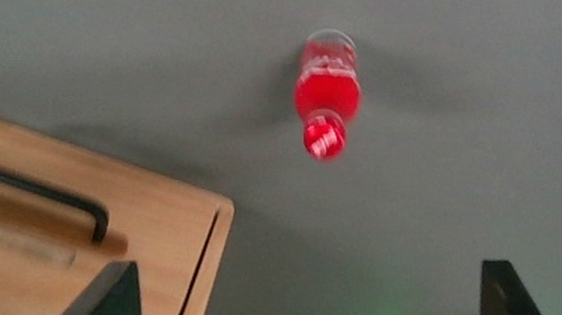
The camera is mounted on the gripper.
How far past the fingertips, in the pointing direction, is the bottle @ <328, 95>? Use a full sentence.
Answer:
The forward distance from the fingertips along the tool axis to the bottle @ <328, 95> is 28.5 centimeters.
